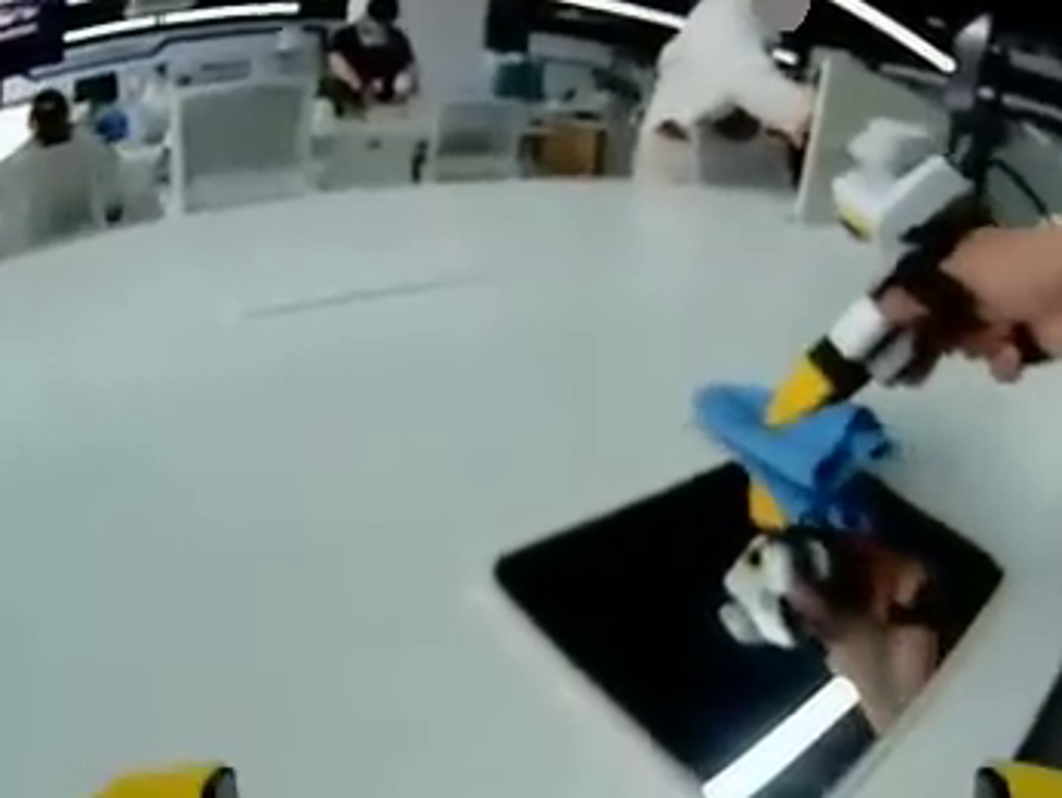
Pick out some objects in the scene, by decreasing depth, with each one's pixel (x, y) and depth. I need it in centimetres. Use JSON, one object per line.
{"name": "computer monitor", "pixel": [514, 81], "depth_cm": 366.9}
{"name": "white chair", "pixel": [471, 139], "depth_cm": 285.0}
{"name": "white chair", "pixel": [762, 161], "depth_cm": 163.1}
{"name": "white chair", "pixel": [244, 142], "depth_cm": 152.7}

